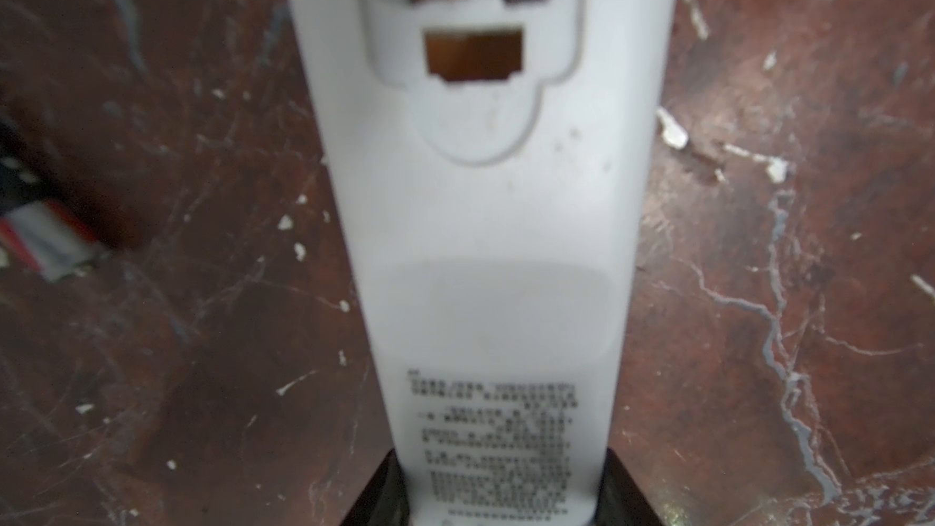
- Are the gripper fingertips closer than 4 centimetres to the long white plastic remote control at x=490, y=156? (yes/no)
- No
